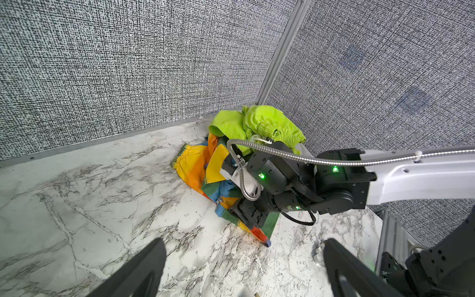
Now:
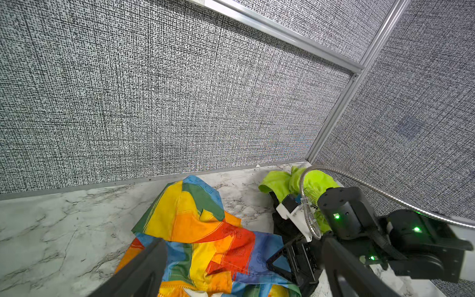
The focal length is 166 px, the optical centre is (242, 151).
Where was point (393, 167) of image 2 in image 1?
[335, 103]
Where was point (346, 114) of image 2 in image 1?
[294, 46]
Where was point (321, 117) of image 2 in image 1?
[268, 52]
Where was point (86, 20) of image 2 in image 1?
out of view
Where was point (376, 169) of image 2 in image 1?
[321, 107]
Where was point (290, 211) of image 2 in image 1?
[231, 174]
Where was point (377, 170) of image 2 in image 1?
[321, 108]
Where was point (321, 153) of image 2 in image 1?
[271, 95]
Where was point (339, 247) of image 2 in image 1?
on the gripper
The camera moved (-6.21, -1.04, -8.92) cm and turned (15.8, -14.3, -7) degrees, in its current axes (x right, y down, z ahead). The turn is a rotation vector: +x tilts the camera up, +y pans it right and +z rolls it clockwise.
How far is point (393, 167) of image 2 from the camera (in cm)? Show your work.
Match in image 1: (335, 103)
Lens distortion: small
Corrected for the turn = (335, 103) rotated by (-15.8, 14.3, 7) degrees = (398, 162)
Disparity in x = 398 - 393 = 5 px, too small to triangulate
Depth by eye ~ 65.9 cm
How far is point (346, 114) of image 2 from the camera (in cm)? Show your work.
Match in image 1: (294, 46)
Lens distortion: small, but non-square pixels can throw off triangulation
Depth by eye ~ 79.0 cm
